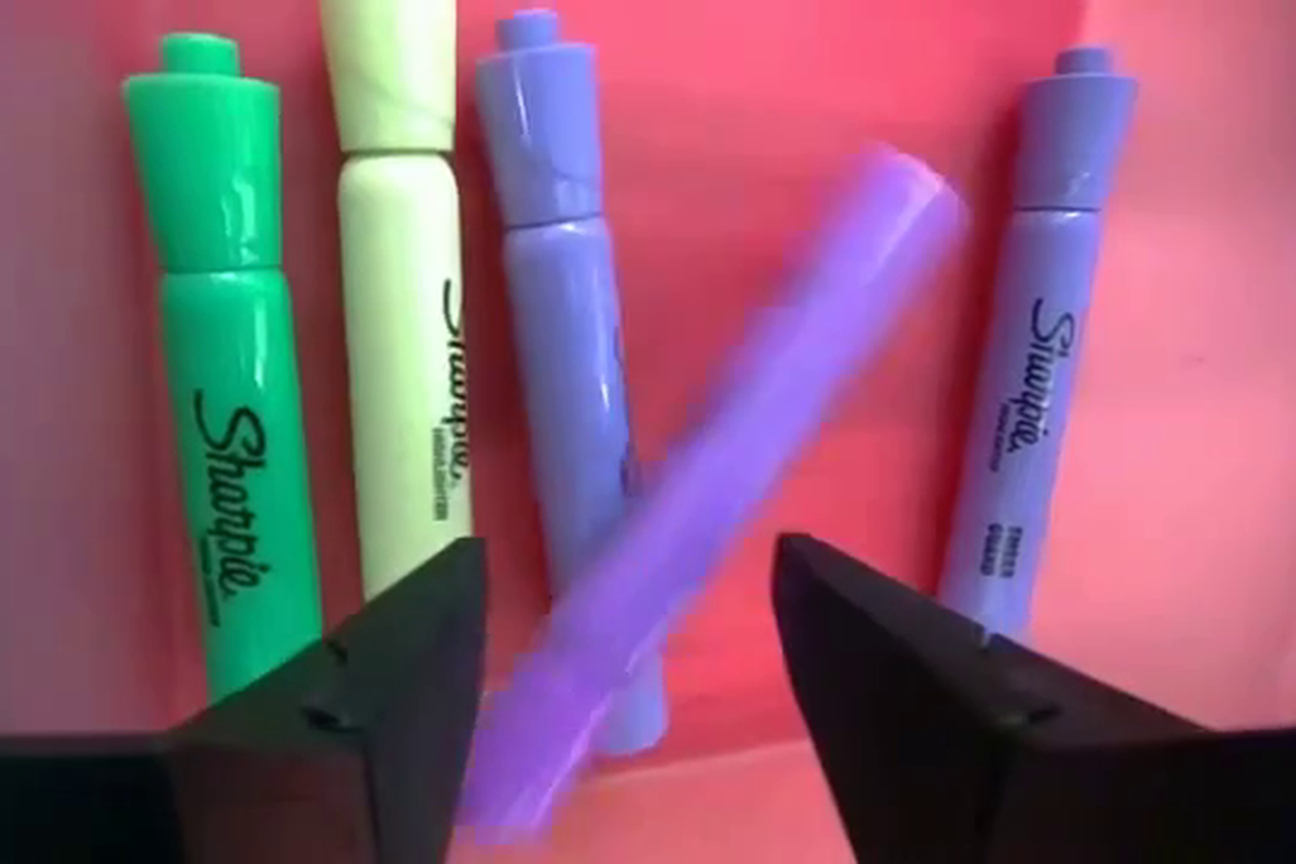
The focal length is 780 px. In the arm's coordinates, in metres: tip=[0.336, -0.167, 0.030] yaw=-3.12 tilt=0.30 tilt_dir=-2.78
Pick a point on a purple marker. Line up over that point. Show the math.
Purple marker: pixel (745, 457)
Spot straight below the gripper: (629, 559)
Offset right in the image ≈ 0.018 m
Offset up in the image ≈ 0.014 m
Image right, in the arm's axes = (cos(yaw), sin(yaw)) = (cos(-3.12), sin(-3.12)) = (-1.000, -0.022)
Image up, in the arm's axes = (-sin(yaw), cos(yaw)) = (0.022, -1.000)
Move = offset right × image right + offset up × image up = 0.018 × (-1.000, -0.022) + 0.014 × (0.022, -1.000) = (-0.018, -0.014) m
Goal = tip + move = (0.336, -0.167) + (-0.018, -0.014) = (0.318, -0.181) m
Distance to move = √((-0.018)² + (-0.014)²) = 0.023 m
Lined up already (within 0.02 m)? 0.023 ≥ 0.02, so no
